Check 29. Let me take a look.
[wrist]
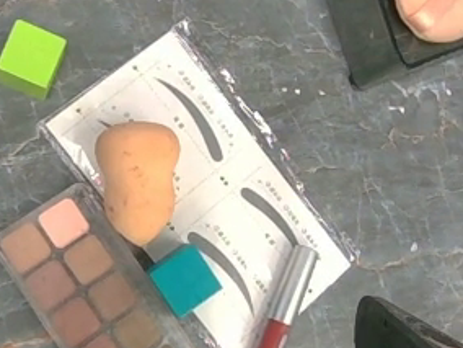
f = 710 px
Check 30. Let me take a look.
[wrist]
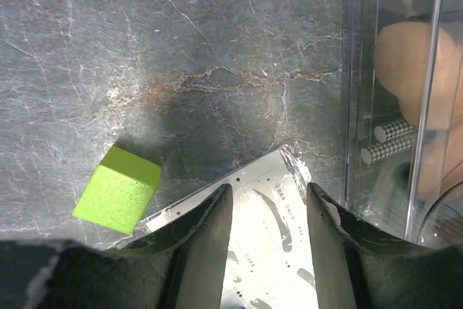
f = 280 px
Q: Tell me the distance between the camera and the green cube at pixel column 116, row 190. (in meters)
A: 0.111
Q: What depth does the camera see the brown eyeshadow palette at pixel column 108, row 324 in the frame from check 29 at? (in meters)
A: 0.332
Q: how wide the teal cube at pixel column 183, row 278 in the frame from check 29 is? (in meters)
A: 0.025
